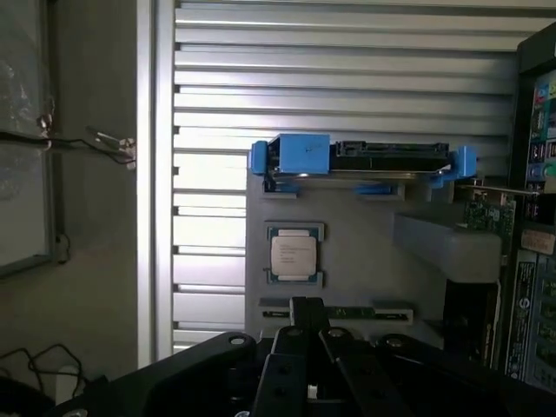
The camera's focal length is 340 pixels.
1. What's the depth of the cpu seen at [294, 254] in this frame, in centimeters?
32.4 cm
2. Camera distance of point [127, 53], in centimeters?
110.9 cm
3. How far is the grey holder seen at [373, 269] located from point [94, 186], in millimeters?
1110 mm
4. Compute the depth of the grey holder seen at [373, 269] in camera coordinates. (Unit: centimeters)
33.6 cm
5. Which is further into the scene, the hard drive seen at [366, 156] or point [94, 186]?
point [94, 186]
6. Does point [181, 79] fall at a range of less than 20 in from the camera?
yep
